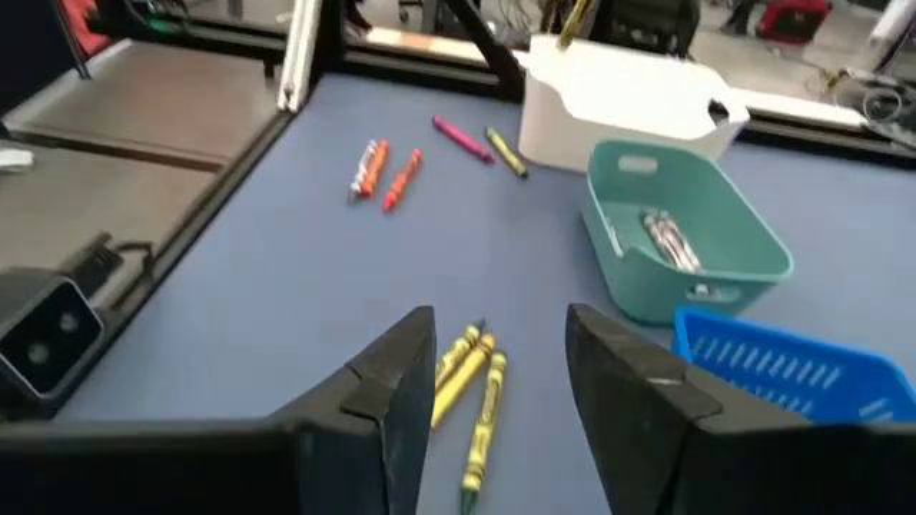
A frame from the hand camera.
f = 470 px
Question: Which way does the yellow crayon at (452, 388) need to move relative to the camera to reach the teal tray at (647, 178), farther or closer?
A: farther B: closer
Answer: A

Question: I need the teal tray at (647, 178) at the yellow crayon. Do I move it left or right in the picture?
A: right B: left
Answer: B

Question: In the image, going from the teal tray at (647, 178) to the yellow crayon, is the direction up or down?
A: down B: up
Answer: A

